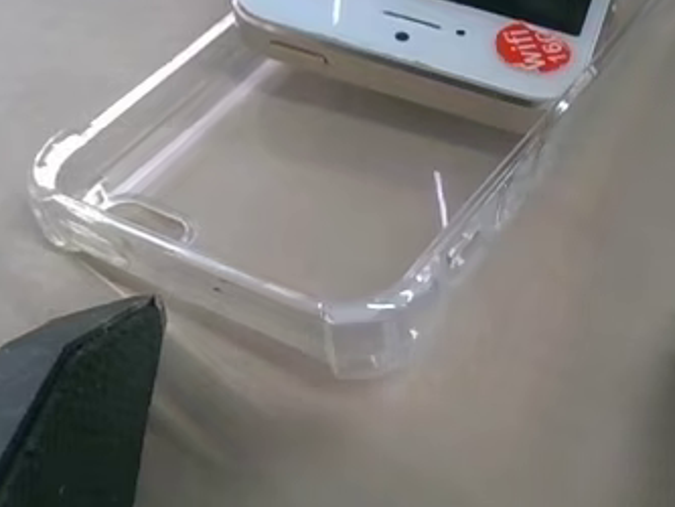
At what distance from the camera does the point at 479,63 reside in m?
0.122

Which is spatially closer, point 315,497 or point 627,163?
point 315,497

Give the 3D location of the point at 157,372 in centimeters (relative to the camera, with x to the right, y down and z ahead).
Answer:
(-2.3, 1.5, 10.1)

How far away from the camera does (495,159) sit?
5.04 inches

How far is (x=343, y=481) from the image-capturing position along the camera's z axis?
0.312 feet

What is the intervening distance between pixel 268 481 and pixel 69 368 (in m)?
0.031

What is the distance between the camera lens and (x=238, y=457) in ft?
0.318

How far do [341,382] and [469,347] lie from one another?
18 mm

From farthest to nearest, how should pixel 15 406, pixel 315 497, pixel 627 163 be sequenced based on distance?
pixel 627 163
pixel 315 497
pixel 15 406

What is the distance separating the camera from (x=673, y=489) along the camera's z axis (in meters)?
0.093

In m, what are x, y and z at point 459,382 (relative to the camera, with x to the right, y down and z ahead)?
(0.016, 0.017, 0.103)

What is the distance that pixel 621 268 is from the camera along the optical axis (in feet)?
0.378

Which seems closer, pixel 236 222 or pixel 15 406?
pixel 15 406

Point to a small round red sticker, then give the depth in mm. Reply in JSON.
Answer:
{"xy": [532, 49], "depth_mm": 124}

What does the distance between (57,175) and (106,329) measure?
0.046 metres

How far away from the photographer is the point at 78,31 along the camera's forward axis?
0.147 metres

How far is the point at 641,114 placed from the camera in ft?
0.448
